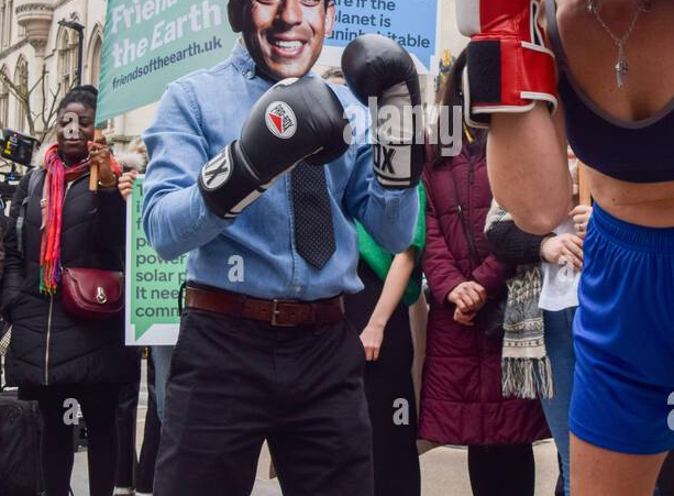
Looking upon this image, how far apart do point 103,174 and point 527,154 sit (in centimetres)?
396

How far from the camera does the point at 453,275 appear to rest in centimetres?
485

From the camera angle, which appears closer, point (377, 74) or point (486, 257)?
point (377, 74)

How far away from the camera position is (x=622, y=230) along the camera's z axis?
2377mm

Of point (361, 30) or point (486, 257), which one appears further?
point (361, 30)

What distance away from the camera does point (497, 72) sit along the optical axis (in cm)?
213

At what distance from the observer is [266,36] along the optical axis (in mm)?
3056

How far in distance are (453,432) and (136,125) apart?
108 feet

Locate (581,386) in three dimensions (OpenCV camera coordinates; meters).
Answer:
(0.58, 0.33, 2.46)

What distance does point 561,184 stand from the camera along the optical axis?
7.39 feet

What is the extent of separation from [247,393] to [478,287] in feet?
6.83

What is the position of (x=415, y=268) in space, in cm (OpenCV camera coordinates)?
(37, 10, 491)

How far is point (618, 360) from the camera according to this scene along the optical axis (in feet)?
7.77

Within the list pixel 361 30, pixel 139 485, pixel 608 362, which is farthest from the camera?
pixel 139 485

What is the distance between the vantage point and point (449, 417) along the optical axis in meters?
4.76

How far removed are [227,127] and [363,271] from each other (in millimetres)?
1993

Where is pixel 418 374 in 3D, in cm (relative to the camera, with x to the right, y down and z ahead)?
(40, 61, 502)

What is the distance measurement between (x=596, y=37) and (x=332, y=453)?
1327 mm

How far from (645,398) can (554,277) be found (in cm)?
214

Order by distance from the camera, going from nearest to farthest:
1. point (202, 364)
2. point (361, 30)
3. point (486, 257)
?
1. point (202, 364)
2. point (486, 257)
3. point (361, 30)

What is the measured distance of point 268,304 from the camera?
9.48 ft

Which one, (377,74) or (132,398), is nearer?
(377,74)

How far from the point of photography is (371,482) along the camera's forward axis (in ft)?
9.73
